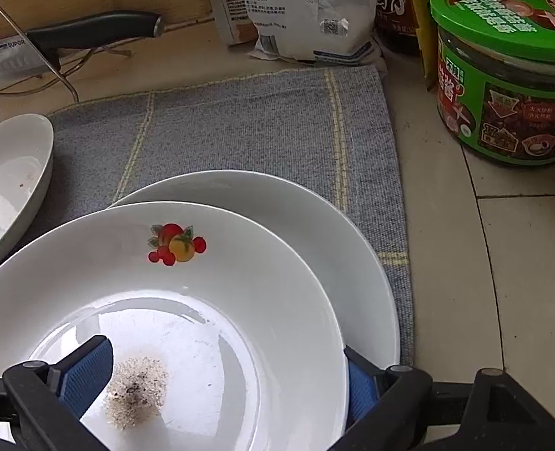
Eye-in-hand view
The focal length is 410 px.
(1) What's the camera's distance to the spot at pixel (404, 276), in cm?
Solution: approximately 18.5 centimeters
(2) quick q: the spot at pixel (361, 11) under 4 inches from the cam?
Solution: no
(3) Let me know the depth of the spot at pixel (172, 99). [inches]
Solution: approximately 12.2 inches
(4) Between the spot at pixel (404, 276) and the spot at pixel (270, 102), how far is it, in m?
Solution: approximately 0.155 meters
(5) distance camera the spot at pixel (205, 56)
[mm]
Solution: approximately 342 millimeters
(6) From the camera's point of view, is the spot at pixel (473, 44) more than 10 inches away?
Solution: no
